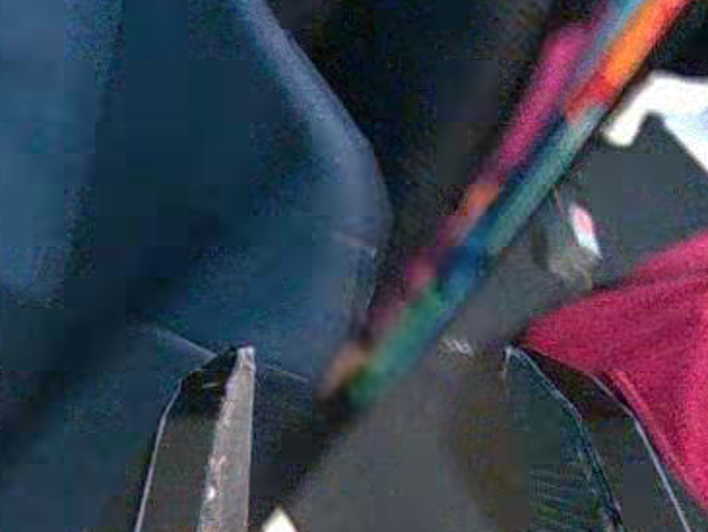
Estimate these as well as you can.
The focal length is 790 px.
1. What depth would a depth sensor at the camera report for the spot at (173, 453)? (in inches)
3.3 inches
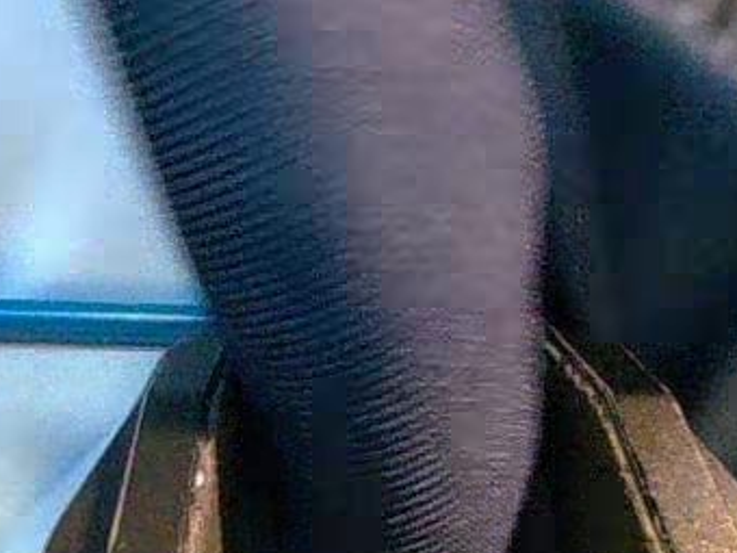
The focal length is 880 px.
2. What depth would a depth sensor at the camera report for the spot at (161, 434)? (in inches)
2.9 inches
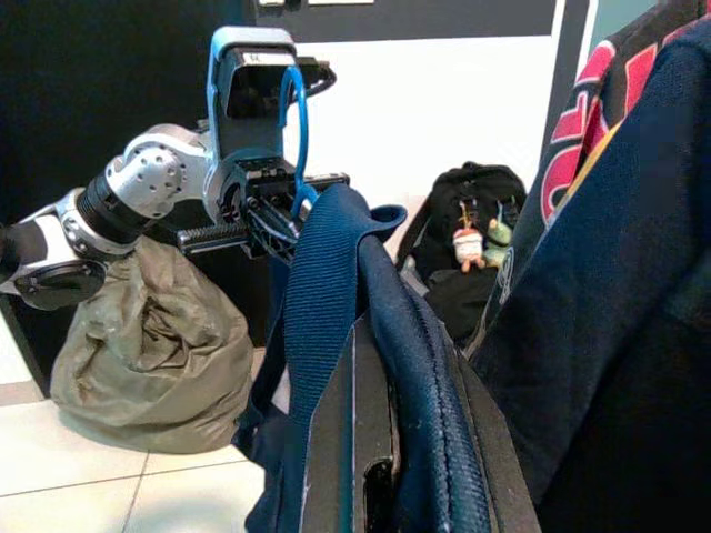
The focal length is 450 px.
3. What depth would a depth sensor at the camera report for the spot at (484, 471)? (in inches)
2.4 inches
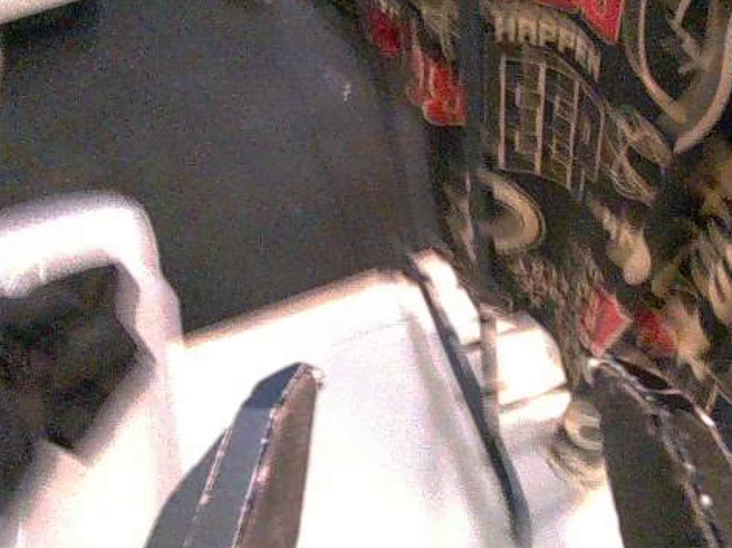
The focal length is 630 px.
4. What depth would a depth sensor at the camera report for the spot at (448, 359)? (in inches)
39.5 inches
